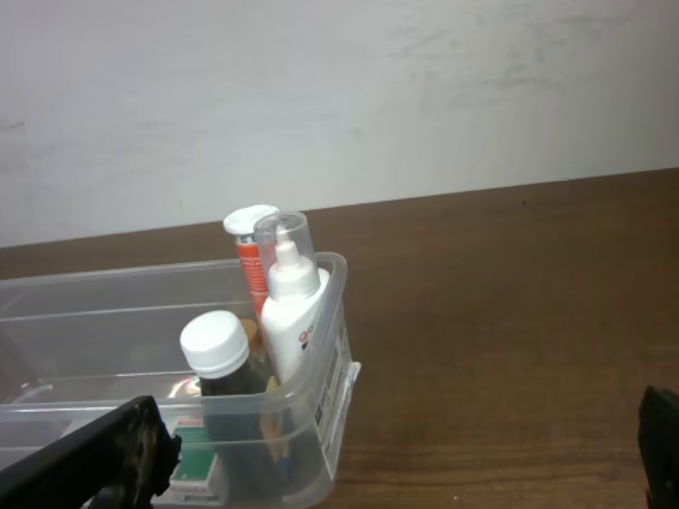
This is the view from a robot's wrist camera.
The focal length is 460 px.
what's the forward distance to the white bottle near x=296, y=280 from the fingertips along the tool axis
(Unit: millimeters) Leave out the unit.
152
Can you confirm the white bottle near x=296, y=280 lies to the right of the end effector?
No
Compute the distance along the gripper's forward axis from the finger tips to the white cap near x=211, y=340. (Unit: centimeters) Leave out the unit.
11
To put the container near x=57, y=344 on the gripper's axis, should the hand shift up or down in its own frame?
down
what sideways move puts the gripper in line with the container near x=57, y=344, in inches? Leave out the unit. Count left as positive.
10
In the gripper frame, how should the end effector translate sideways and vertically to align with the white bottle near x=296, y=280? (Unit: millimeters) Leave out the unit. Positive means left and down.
48, 48
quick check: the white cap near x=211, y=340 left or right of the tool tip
left
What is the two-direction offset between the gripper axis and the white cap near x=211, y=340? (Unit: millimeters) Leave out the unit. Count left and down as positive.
82, 58
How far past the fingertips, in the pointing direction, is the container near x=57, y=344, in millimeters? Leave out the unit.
231
